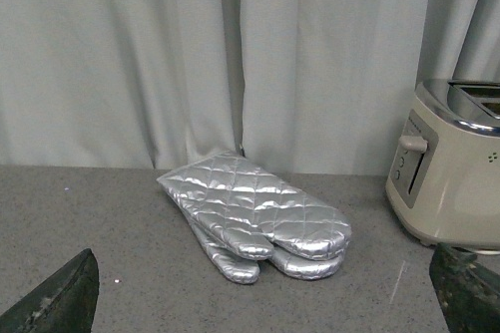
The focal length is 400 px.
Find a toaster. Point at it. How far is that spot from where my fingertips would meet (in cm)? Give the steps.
Where the fingertips would meet: at (262, 257), depth ≈ 10.2 cm
Toaster: at (463, 188), depth ≈ 46.7 cm
Forward = object depth − fingertip depth = 46.7 − 10.2 = 36.5 cm
Right of the fingertips ≈ 27.5 cm
Down from the fingertips ≈ -1.4 cm
Distance = √(forward² + right² + down²) = √(36.5² + 27.5² + (-1.4)²) = 45.7 cm
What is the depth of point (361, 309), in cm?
44.4
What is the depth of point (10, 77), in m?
0.61
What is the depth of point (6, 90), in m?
0.62
